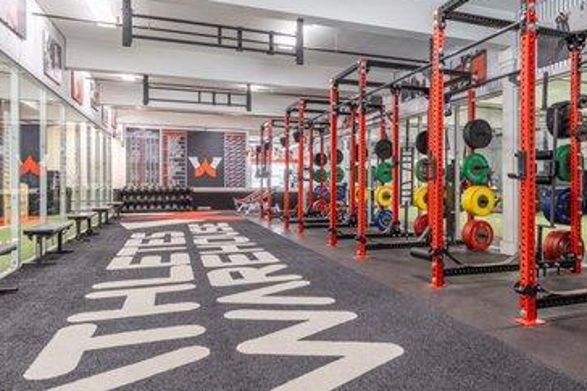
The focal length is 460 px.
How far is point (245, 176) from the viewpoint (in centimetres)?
1639

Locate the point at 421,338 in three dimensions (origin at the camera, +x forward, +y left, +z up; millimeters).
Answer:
(2795, -798, -878)

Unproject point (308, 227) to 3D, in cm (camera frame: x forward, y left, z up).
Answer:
(946, -35, -64)

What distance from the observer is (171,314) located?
11.5 ft

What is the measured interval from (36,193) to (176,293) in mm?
10722

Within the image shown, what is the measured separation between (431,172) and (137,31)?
5.76 meters

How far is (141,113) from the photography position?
1489 centimetres

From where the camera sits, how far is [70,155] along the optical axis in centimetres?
958

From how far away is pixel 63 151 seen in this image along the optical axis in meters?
8.09

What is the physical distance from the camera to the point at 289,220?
1013cm

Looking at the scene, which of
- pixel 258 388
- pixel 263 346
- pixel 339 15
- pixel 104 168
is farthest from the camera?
pixel 104 168

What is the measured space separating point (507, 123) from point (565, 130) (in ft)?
7.07

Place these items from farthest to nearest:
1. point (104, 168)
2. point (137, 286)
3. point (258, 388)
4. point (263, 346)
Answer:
point (104, 168) > point (137, 286) > point (263, 346) > point (258, 388)

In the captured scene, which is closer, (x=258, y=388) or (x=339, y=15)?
(x=258, y=388)

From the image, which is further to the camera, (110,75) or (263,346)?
(110,75)

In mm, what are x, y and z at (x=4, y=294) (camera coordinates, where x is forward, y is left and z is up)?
(4303, 2461, -848)

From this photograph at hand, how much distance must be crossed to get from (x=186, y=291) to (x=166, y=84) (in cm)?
797

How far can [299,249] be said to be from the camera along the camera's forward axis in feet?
21.5

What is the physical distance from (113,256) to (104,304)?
255cm

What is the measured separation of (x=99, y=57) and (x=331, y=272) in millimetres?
6241

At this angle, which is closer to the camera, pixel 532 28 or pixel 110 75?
pixel 532 28

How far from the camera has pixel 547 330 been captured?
2.90m

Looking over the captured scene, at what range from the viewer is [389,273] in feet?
15.7
